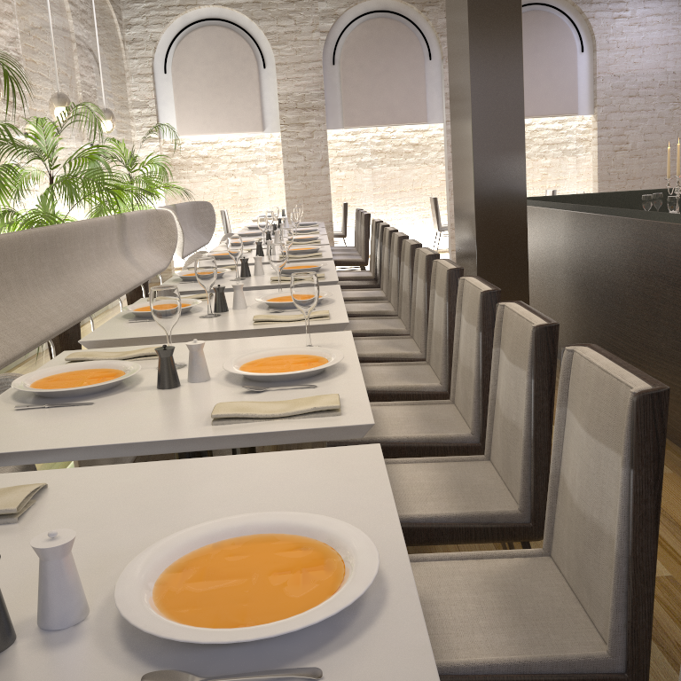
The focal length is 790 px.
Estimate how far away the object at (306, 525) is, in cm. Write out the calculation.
Endpoints: (114, 600), (379, 555)
Real span ~ 33.2 cm
Span in pixels = sqrt((379 - 114)**2 + (600 - 555)**2) = 269 px
Distance = focal length * real span / span in pixels = 790 * 33.2 / 269 = 97.5 cm
